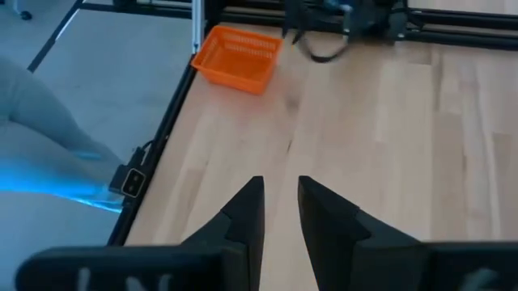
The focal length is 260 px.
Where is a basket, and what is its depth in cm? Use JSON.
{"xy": [236, 56], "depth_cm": 56.7}
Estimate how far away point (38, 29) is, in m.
2.034
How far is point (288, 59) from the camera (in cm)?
55.5
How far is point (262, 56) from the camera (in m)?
0.547
